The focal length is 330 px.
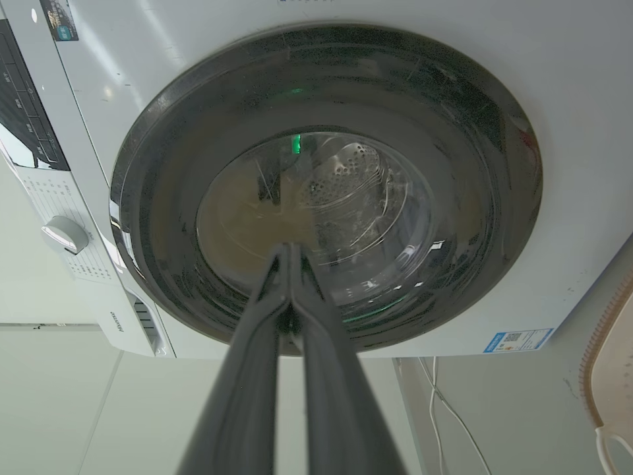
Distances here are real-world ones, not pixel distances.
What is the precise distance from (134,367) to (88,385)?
211 mm

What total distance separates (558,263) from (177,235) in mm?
537

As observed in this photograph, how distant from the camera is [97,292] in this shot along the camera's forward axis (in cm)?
47.4

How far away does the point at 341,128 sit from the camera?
0.310 m

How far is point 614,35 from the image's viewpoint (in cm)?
31.7

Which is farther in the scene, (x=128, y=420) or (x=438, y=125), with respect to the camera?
(x=128, y=420)

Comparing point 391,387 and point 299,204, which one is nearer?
point 299,204

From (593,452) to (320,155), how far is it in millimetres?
674

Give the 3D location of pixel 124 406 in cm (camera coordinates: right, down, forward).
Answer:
(-74.5, 65.8, 119.2)

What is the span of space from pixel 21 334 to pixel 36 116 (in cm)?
161.3

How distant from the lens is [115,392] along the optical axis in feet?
4.014

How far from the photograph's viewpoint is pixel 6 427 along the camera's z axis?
1117 millimetres

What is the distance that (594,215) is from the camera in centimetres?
45.5

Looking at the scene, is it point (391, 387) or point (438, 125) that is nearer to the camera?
point (438, 125)

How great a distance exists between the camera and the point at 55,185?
36.8 cm

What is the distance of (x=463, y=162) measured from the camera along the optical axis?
34.1 centimetres

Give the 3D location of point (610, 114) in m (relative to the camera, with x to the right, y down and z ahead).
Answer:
(0.318, -0.133, 0.367)

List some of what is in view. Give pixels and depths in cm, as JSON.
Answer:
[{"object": "basket", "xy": [598, 370], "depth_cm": 42.1}]
